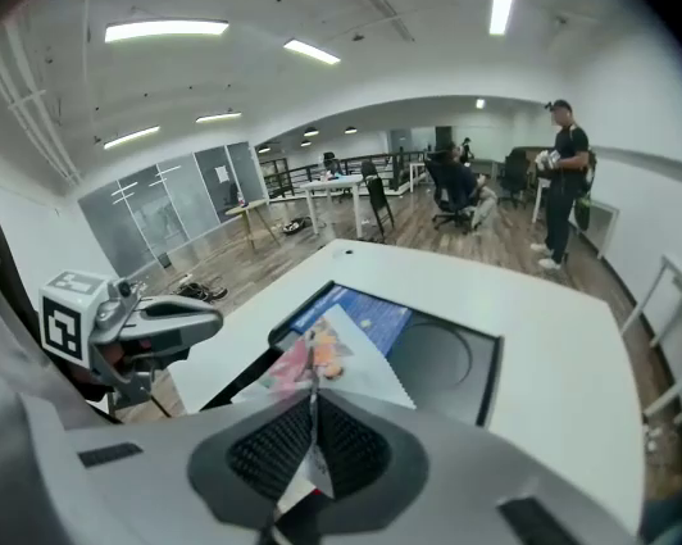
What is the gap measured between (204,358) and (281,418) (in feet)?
1.068

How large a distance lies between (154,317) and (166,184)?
5625mm

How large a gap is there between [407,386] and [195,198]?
5.781m

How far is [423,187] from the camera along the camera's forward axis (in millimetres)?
4723

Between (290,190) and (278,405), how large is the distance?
585.2 cm

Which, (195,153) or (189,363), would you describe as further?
(195,153)

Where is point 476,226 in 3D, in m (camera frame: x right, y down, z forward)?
(1.964, -0.697, 2.559)

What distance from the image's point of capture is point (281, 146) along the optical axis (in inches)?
198.84

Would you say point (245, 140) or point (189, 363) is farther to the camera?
point (245, 140)

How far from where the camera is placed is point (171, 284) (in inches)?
92.40

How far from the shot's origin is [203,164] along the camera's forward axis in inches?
159.64

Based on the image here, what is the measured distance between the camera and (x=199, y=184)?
13.371 ft

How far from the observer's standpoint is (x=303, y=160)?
510.4 centimetres

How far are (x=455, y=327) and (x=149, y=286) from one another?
4.125 m

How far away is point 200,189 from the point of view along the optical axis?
412.4 centimetres

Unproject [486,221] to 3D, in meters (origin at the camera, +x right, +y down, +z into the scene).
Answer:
(2.285, -0.838, 2.707)

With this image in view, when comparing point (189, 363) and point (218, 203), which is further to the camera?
point (218, 203)

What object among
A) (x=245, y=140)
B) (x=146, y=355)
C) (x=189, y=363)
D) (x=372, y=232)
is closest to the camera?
(x=146, y=355)

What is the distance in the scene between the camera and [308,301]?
0.262 meters

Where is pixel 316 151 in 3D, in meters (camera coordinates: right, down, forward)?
(-0.615, -3.331, 4.920)

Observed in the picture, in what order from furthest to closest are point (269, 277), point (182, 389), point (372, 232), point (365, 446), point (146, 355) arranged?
point (372, 232)
point (269, 277)
point (182, 389)
point (146, 355)
point (365, 446)

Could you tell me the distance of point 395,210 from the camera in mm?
3451

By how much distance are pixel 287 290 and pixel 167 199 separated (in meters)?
5.381
